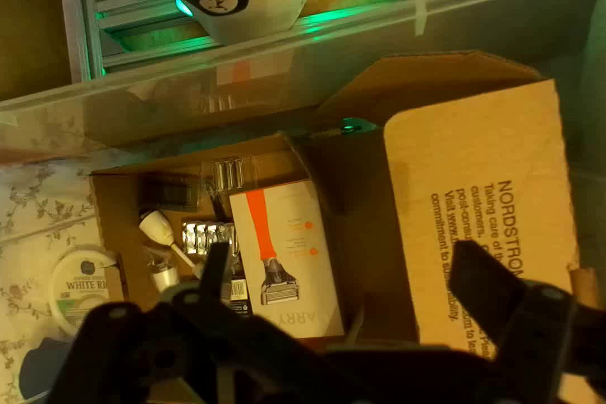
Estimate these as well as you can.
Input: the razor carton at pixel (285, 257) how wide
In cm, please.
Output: 10.9 centimeters
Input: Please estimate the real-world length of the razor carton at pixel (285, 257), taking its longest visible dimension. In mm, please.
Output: 186 millimeters
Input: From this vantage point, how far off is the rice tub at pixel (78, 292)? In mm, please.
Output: 604 millimeters
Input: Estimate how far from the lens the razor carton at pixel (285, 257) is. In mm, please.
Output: 491 millimeters
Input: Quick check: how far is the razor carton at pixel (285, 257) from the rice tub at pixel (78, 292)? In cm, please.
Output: 32.6 centimeters
